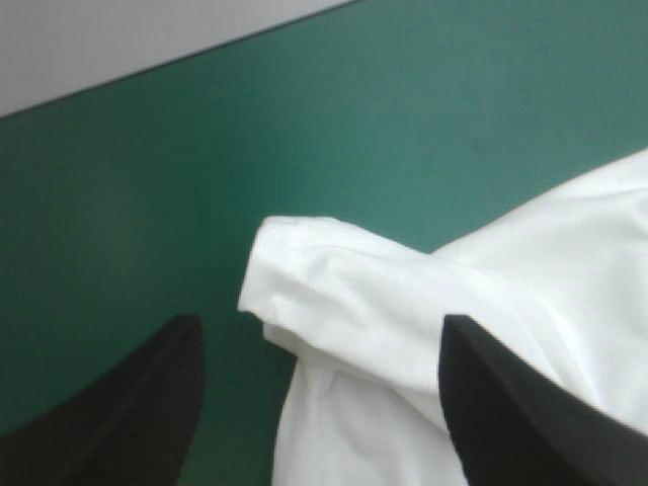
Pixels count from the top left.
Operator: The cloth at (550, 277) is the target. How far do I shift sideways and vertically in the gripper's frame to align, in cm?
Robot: It's 11.4 cm right and 4.4 cm down in the gripper's frame.
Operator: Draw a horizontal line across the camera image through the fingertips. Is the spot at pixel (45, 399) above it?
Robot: No.
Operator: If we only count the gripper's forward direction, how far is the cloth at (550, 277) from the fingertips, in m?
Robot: Looks like 0.121 m.
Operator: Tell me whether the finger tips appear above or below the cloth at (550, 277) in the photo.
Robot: The finger tips appear below the cloth at (550, 277) in the photo.
